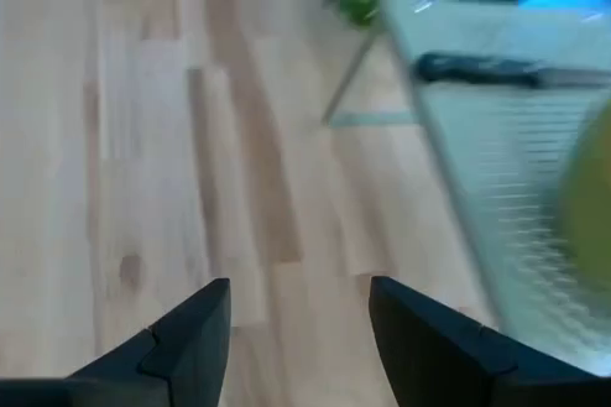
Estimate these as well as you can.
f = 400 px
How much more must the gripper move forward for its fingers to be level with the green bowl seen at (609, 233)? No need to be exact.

7 cm

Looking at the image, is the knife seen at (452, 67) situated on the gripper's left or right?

right

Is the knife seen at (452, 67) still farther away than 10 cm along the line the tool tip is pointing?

yep

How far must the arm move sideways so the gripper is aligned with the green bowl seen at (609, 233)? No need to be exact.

14 cm right

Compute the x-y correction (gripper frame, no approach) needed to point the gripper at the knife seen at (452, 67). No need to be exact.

11 cm right, 6 cm up

